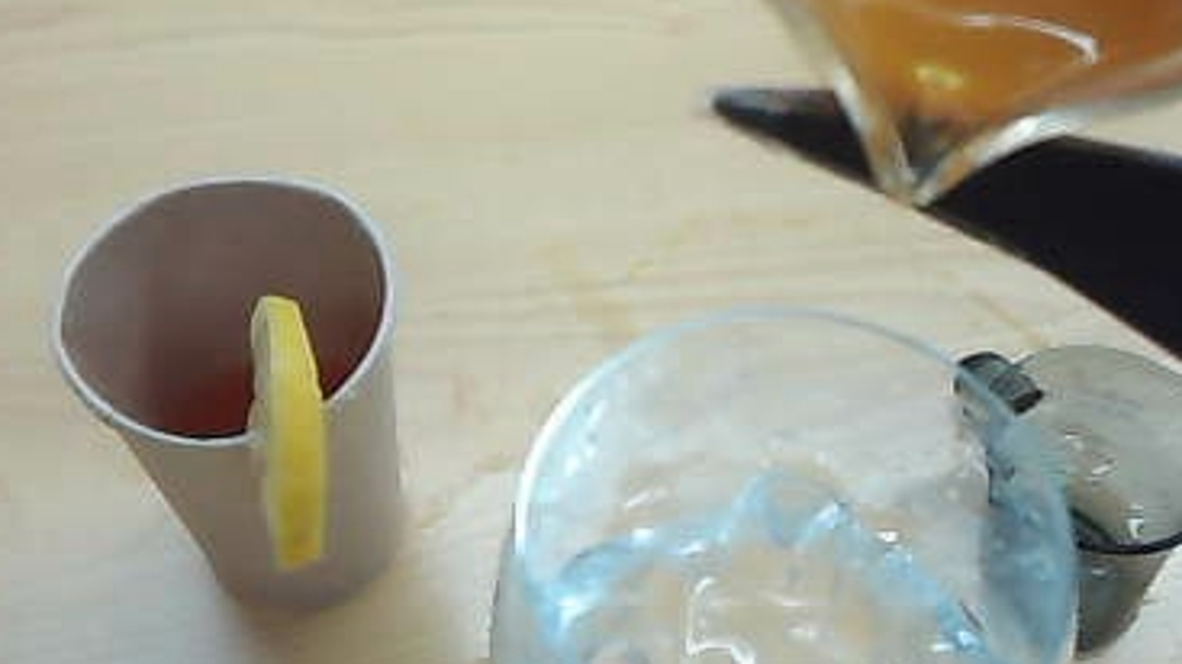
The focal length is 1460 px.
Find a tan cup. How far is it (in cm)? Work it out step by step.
Position in the image: (165, 285)
Endpoints: (221, 182), (233, 591)
Span in pixels = sqrt((233 - 221)^2 + (591 - 182)^2) = 409 px
Physical span: about 10.1 cm
Depth = focal length * physical span / span in pixels = 1460 * 10.1 / 409 = 36.1 cm
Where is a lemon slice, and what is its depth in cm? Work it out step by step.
Position in the image: (288, 420)
Endpoints: (277, 297), (297, 567)
Span in pixels = sqrt((297 - 277)^2 + (567 - 297)^2) = 271 px
Physical span: about 5.3 cm
Depth = focal length * physical span / span in pixels = 1460 * 5.3 / 271 = 28.6 cm
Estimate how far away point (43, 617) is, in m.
0.38
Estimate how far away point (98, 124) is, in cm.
47.3
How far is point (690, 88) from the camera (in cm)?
49.0
